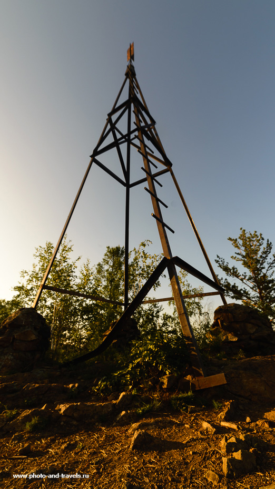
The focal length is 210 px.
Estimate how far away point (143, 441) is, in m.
2.559
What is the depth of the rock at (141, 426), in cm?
295.7
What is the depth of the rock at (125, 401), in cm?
363.7
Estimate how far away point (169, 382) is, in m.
3.871
